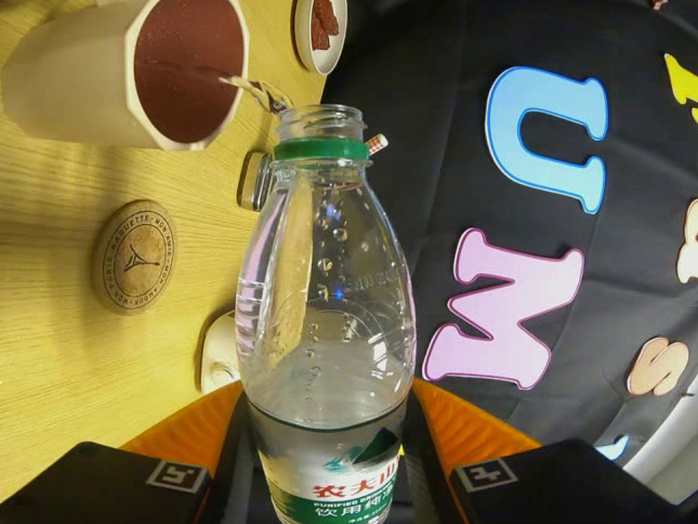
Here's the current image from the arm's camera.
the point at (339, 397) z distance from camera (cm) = 10.0
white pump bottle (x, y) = not found
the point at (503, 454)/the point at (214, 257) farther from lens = point at (214, 257)
